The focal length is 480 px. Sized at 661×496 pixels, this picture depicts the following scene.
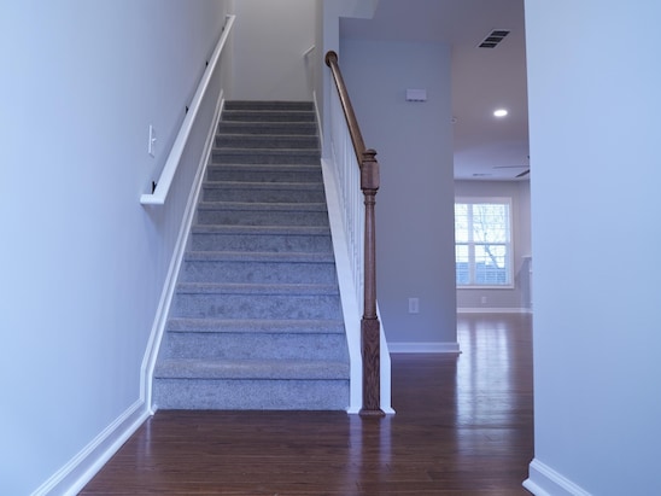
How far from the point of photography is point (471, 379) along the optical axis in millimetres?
3024

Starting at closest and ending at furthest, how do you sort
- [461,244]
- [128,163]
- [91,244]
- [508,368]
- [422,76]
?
[91,244]
[128,163]
[508,368]
[422,76]
[461,244]

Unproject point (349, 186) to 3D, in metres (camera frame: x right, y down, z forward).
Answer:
(0.11, -0.37, 2.85)

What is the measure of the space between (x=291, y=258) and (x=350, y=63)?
2.04m

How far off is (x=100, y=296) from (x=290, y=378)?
985 mm

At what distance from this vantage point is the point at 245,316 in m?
2.63

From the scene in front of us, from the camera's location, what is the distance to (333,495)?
1.42 m

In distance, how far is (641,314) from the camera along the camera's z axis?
42.4 inches

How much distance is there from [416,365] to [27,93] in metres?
2.94

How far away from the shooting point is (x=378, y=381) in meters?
2.21

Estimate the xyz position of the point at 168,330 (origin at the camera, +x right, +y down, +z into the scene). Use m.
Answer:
(-0.82, 0.41, 2.39)

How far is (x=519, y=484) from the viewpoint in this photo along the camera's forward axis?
153 centimetres

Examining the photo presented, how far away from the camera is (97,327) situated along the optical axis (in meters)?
1.54

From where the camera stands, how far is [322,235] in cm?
313

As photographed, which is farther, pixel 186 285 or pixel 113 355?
pixel 186 285

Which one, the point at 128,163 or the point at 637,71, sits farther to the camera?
the point at 128,163

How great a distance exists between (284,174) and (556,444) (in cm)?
283

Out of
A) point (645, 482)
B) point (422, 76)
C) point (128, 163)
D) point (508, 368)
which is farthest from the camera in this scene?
point (422, 76)

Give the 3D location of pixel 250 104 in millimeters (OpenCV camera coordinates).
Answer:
(-829, -1479, 4905)

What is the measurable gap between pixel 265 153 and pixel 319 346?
6.69 feet

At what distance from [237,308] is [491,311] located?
7.52m

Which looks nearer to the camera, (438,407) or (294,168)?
(438,407)

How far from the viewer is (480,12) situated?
140 inches
